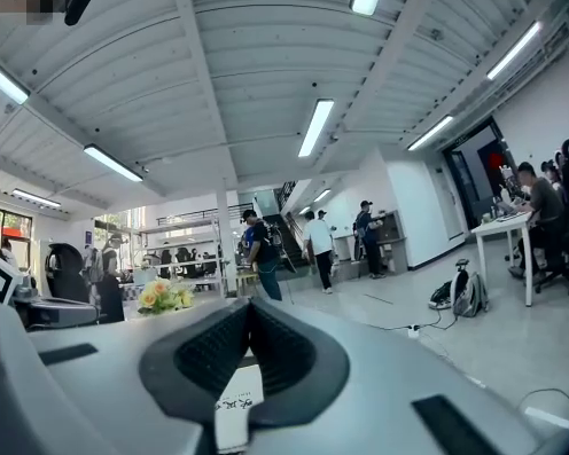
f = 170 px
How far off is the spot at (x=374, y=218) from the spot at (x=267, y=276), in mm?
3091

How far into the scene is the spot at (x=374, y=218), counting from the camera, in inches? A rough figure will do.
162

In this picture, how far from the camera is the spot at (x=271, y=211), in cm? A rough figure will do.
535

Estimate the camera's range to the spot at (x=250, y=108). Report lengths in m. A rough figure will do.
1.97

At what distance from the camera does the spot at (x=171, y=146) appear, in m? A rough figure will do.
2.20

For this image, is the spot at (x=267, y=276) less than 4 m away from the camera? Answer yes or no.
Yes.

